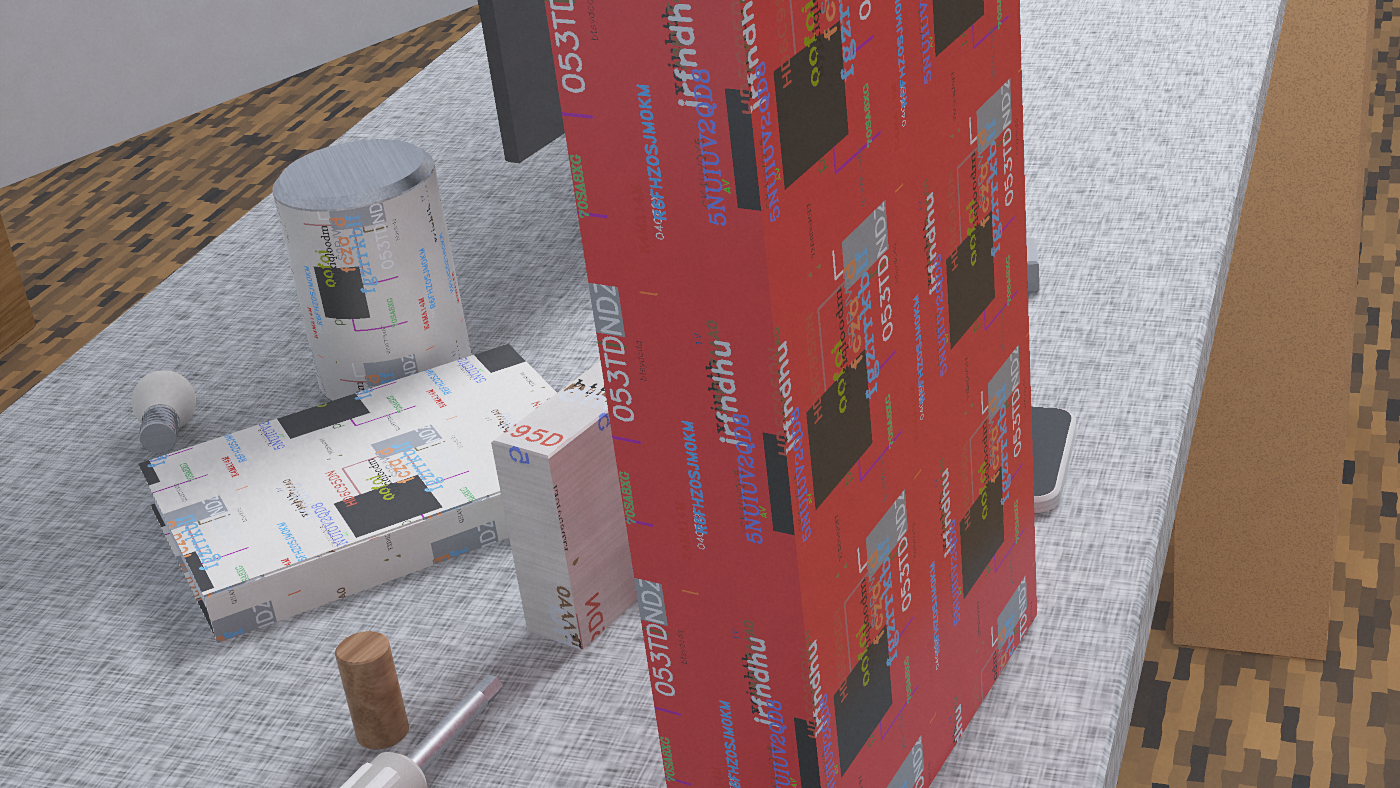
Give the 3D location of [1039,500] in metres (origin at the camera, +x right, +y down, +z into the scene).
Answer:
(0.134, 0.042, 0.749)

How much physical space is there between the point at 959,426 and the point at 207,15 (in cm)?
367.3

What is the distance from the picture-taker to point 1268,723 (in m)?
1.991

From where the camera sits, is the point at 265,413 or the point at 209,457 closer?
the point at 209,457

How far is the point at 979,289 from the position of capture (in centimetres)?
59.0

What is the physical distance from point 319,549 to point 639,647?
138mm

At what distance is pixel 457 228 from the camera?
3.488 feet

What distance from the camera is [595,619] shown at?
710 mm

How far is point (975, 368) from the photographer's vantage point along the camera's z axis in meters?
0.598

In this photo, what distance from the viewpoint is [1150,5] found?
125.7cm

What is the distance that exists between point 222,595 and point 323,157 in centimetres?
23.7

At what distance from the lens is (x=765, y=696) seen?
534 millimetres

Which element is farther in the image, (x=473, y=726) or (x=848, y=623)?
(x=473, y=726)

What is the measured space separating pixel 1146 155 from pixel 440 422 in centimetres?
44.6

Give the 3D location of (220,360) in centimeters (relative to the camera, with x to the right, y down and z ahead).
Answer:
(-24.1, -1.7, 95.2)

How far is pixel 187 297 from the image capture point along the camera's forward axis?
102.3 cm

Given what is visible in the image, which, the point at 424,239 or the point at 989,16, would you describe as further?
the point at 424,239
